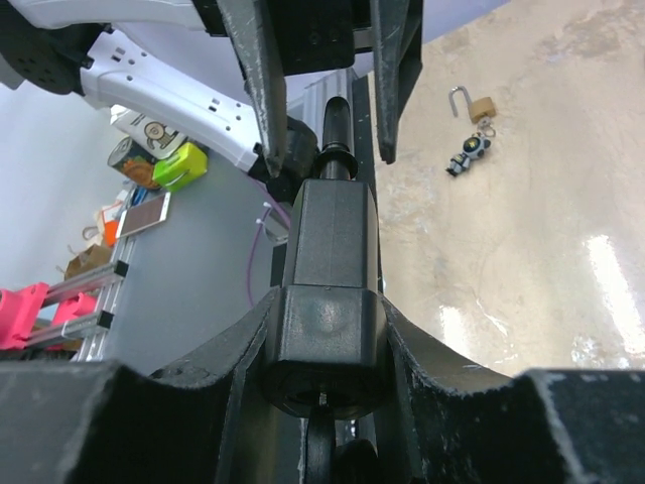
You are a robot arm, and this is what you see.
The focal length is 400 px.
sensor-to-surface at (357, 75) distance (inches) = 28.4
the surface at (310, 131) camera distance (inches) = 19.5
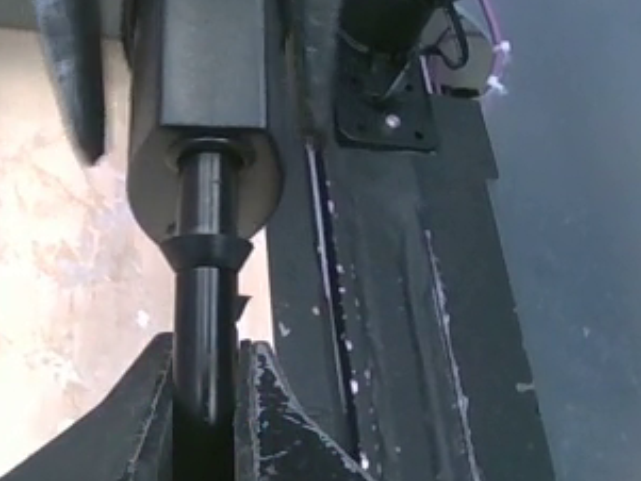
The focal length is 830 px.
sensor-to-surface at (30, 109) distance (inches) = 18.4
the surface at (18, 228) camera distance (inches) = 16.9
